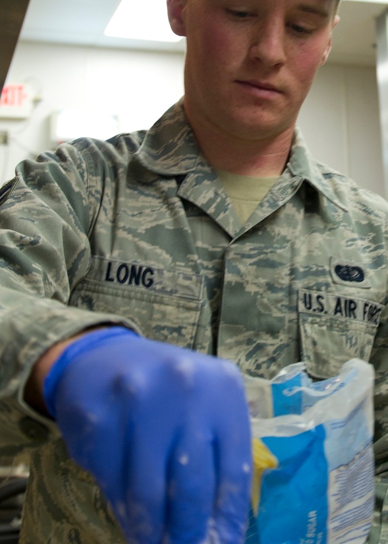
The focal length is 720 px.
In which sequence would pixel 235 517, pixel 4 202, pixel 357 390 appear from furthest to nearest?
1. pixel 4 202
2. pixel 357 390
3. pixel 235 517

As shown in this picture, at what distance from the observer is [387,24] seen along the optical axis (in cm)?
496

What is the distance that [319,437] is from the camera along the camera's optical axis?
777 millimetres

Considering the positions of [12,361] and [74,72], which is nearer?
[12,361]

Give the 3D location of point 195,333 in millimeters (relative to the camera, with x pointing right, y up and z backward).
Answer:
(3, -91, -1065)

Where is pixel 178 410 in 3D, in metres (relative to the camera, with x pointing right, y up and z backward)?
(-0.01, -0.10, -0.51)

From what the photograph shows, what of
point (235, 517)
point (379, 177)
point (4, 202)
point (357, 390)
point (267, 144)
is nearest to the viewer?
point (235, 517)

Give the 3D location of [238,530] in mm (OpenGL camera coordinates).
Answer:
(34, -192, -522)

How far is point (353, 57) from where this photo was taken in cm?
582

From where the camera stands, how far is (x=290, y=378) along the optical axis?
87cm

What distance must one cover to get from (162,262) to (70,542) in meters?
0.42

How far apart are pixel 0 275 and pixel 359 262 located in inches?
23.4

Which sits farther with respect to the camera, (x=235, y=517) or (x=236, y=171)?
(x=236, y=171)

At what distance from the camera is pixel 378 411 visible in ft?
3.74

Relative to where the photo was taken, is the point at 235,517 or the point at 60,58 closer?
the point at 235,517

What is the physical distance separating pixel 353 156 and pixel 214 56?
197 inches

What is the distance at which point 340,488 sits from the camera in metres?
0.79

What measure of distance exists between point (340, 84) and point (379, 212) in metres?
4.99

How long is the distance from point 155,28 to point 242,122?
4.37 meters

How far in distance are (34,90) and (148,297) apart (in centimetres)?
472

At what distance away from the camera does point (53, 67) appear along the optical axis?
5.52 m

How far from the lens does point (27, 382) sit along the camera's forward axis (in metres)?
0.59

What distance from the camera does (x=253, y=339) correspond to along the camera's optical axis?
3.56 ft
